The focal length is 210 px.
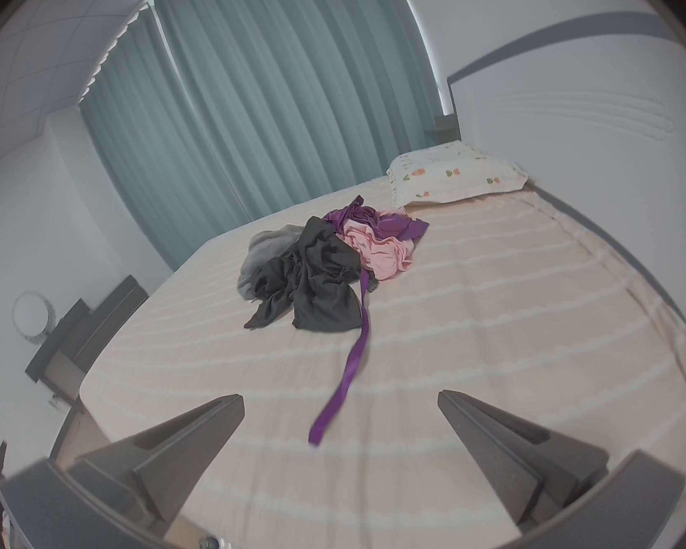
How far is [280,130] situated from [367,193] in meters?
0.959

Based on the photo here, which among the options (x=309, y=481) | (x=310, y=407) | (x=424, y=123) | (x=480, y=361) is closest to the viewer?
(x=309, y=481)

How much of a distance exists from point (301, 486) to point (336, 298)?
0.998 feet

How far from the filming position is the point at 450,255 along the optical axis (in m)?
0.422

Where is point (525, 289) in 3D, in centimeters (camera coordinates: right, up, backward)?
(30.0, -1.9, -28.8)

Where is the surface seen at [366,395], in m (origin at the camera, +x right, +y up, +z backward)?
(0.032, -0.156, -0.252)

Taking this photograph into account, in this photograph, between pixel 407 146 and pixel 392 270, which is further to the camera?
pixel 407 146

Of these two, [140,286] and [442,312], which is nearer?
[442,312]

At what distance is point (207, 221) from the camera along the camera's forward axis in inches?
74.77

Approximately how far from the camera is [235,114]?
1301 millimetres

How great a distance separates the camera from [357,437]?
8.24 inches

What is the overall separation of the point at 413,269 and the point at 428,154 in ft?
2.545

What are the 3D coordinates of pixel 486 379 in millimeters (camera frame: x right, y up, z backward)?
(174, -122, -211)

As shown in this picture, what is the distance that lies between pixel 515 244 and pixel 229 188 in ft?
6.556

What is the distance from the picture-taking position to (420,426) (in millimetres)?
198

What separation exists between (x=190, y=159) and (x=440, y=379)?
7.448 feet

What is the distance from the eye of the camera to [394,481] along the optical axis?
0.157 meters

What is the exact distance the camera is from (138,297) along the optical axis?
1938mm

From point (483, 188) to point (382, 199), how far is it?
1.292 feet

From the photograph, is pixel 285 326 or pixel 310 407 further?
pixel 285 326

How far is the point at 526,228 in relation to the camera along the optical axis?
0.405 meters

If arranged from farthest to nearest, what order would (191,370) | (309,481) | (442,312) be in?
(191,370) → (442,312) → (309,481)

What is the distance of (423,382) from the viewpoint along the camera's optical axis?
239 mm
